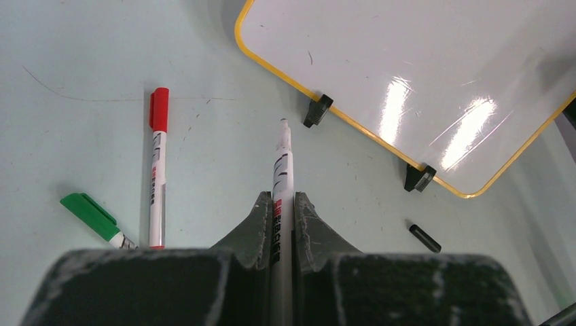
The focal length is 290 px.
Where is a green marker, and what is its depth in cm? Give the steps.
Position in the image: (92, 216)
Edge pixels: (93, 229), (107, 212)
Size in the image = sqrt((107 - 93)^2 + (229 - 212)^2) = 22 px
Physical size: about 1.5 cm
Distance = focal length * physical size / size in the image = 290 * 1.5 / 22 = 19.8 cm
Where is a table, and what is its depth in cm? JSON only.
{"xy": [68, 54], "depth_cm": 23.7}
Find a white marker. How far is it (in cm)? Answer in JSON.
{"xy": [282, 156], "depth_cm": 14.2}
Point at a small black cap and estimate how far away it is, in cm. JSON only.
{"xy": [425, 238], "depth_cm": 33.7}
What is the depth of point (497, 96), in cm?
31.3
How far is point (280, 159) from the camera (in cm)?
14.1
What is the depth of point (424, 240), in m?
0.336
